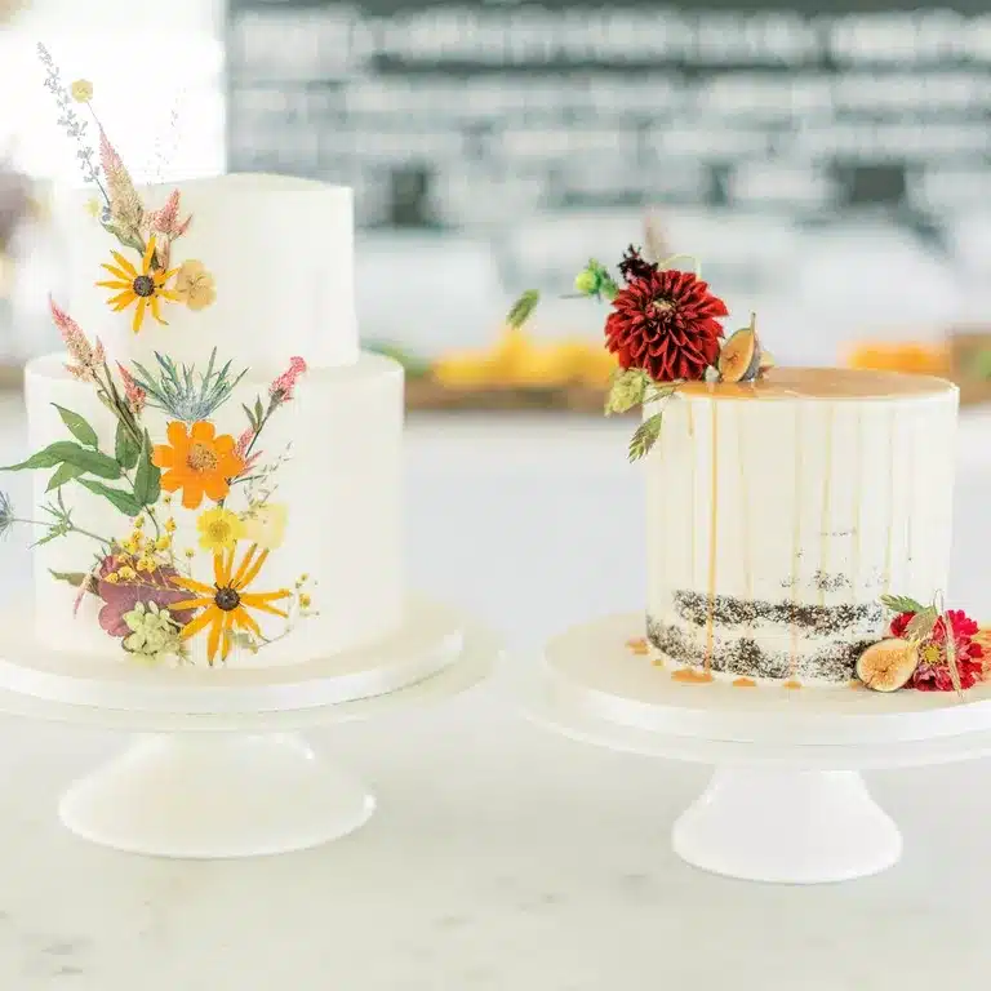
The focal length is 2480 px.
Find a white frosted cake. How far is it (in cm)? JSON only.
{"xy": [216, 432], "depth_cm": 134.5}
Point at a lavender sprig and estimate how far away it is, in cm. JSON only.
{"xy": [71, 120], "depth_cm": 131.3}
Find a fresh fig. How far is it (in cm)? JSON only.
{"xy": [888, 665], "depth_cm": 130.1}
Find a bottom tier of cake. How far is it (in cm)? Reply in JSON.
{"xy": [227, 540], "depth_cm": 133.2}
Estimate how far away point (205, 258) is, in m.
1.375
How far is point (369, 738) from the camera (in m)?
1.568
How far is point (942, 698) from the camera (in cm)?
128.9
